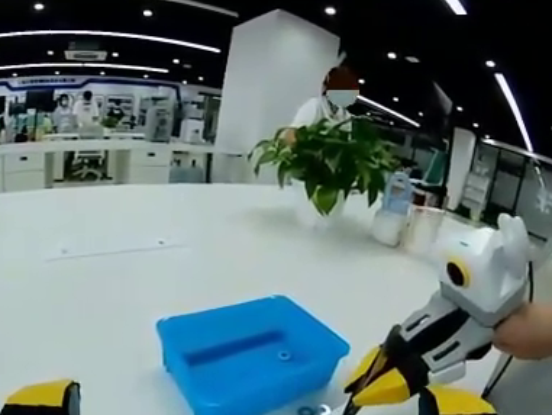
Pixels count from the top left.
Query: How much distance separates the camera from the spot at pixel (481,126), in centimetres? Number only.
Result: 445.5
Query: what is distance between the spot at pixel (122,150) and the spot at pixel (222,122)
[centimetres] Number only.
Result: 140.0
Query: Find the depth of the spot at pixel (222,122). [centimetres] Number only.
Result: 361.9
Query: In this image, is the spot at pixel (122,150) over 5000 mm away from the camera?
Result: no
